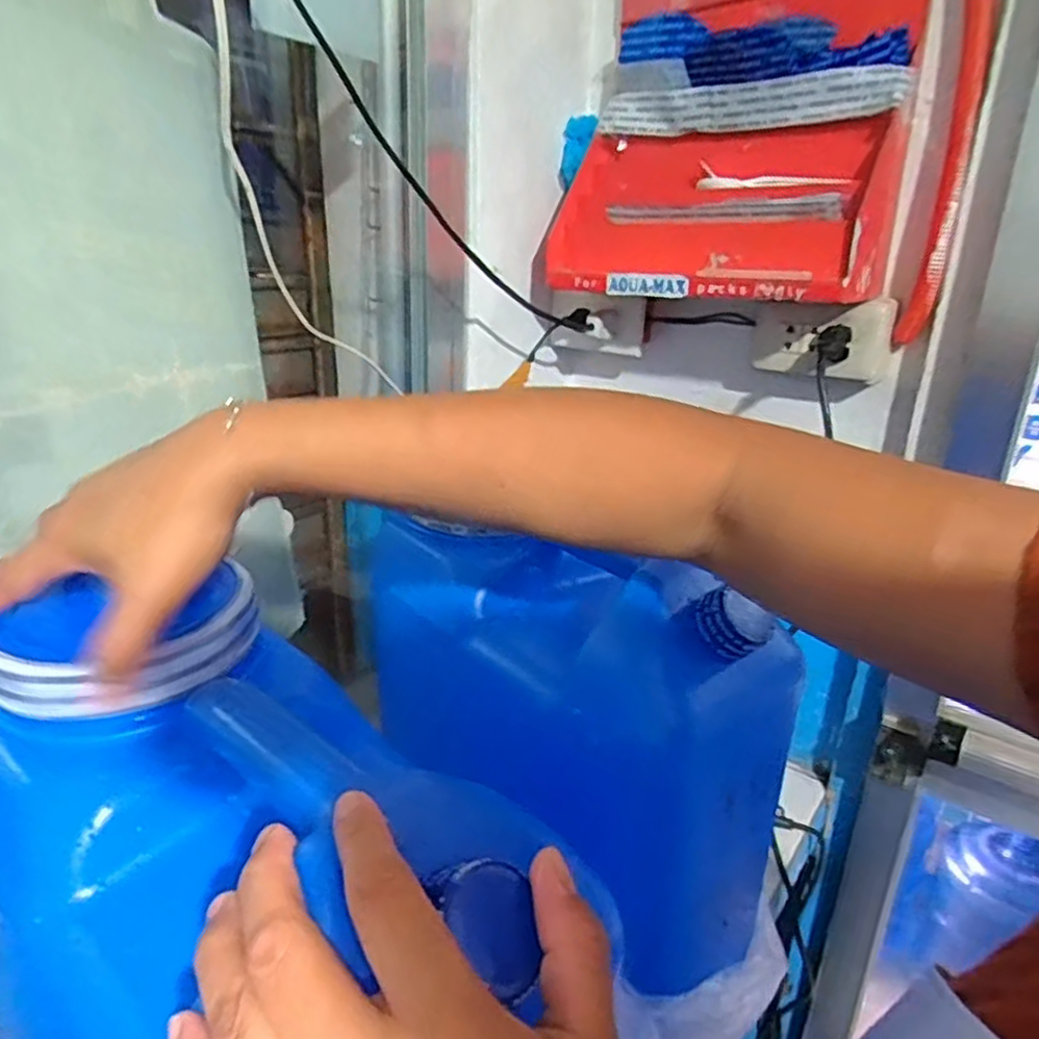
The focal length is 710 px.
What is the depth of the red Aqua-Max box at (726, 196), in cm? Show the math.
Edges: (557, 213), (895, 211)
Physical size ≈ 32.9 cm
Size in pixels = √((895 - 557)² + (213 - 211)²) = 338 px
Depth = focal length · physical size / size in pixels = 710 · 32.9 / 338 = 69.1 cm
